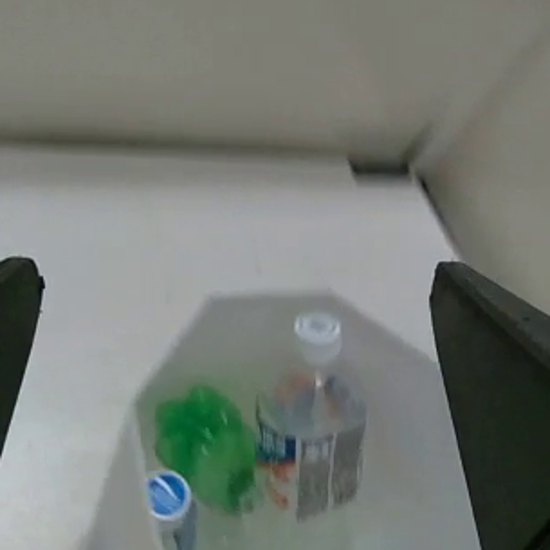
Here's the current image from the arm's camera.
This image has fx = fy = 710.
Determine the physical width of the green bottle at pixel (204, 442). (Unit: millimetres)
I'd put it at 66 mm.
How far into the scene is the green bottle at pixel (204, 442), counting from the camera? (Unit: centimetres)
46.8 cm, roughly.
